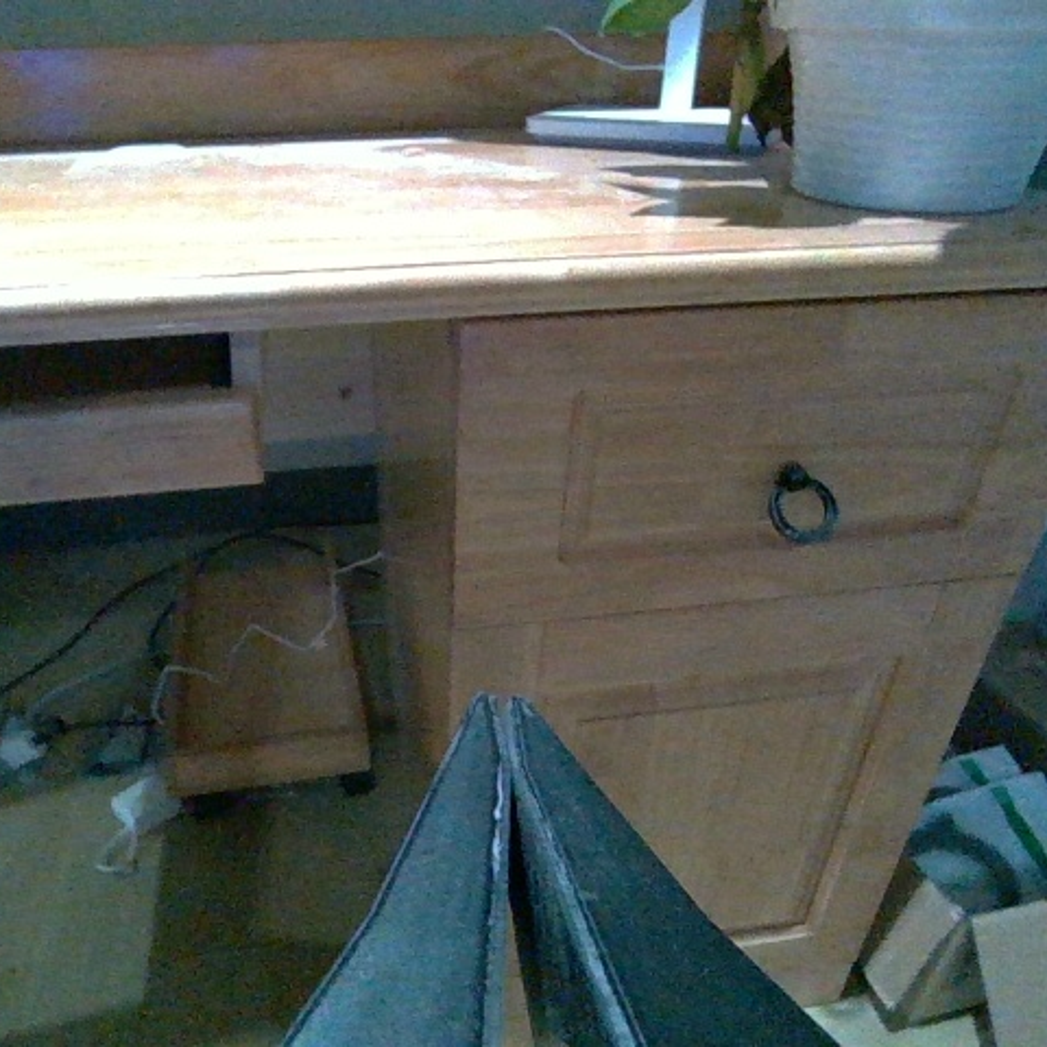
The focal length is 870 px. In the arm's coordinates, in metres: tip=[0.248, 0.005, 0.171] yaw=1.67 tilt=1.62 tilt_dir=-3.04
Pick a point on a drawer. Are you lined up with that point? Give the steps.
Drawer: at (627, 441)
Going straight down, the gripper lands at: (487, 951)
Gap right in the image ≈ 0.103 m
Gap up in the image ≈ 0.376 m
Image right, in the arm's axes = (cos(yaw), sin(yaw)) = (cos(1.67), sin(1.67)) = (-0.099, 0.995)
Image up, in the arm's axes = (-sin(yaw), cos(yaw)) = (-0.995, -0.099)
Move = gap right · image right + gap up · image up = 0.103 · (-0.099, 0.995) + 0.376 · (-0.995, -0.099) = (-0.384, 0.065) m
Target = tip + move = (0.248, 0.005) + (-0.384, 0.065) = (-0.136, 0.070) m
Distance to move = √((-0.384)² + 0.065²) = 0.389 m
Lined up (within 0.02 m)? 0.389 ≥ 0.02, so no
